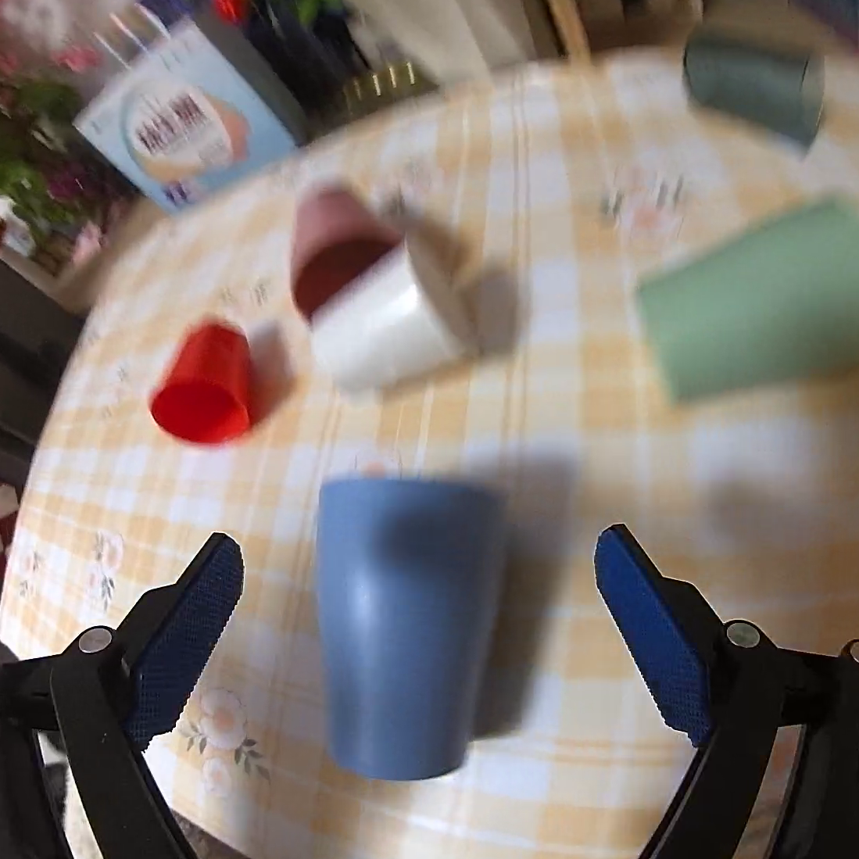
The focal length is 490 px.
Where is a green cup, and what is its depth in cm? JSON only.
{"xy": [797, 299], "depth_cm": 13.1}
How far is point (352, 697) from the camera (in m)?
0.142
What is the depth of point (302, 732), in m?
0.196
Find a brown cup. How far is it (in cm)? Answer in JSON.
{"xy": [341, 239], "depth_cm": 24.6}
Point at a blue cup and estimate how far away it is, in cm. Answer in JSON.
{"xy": [411, 553], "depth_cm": 14.6}
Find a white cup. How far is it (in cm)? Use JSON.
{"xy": [398, 323], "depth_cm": 21.2}
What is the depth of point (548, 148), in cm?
30.4
